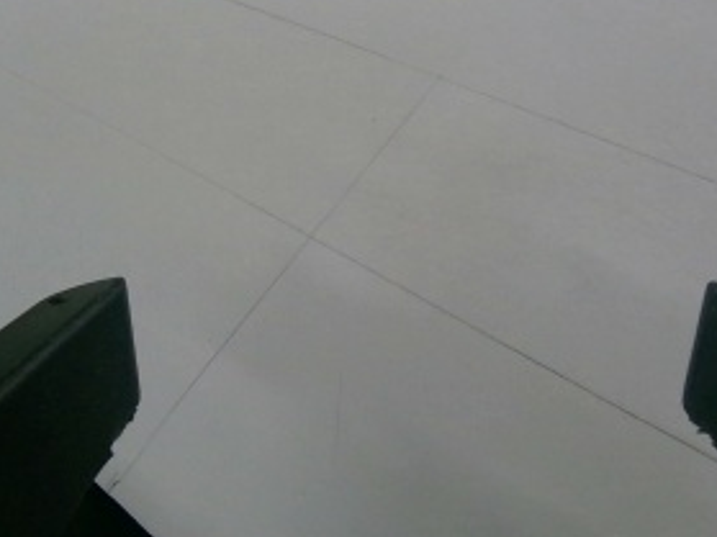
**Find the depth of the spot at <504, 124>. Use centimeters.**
22.3cm

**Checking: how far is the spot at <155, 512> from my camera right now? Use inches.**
6.7in

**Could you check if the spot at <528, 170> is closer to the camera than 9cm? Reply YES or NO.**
NO

